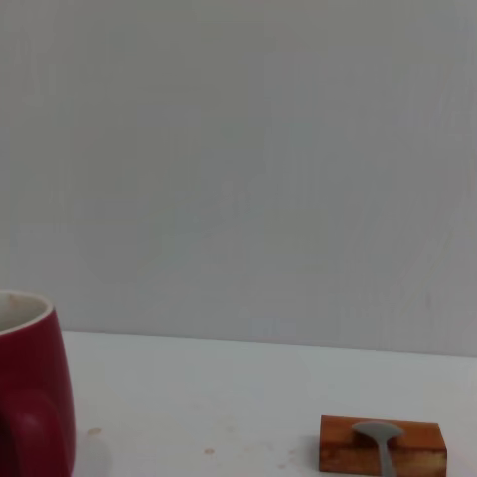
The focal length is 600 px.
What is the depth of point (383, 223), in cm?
44.3
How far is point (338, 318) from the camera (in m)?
0.464
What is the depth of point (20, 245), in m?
0.483
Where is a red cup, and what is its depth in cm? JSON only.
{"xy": [9, 393], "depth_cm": 21.3}
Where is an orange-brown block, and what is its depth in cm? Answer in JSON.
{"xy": [347, 452], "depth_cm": 29.1}
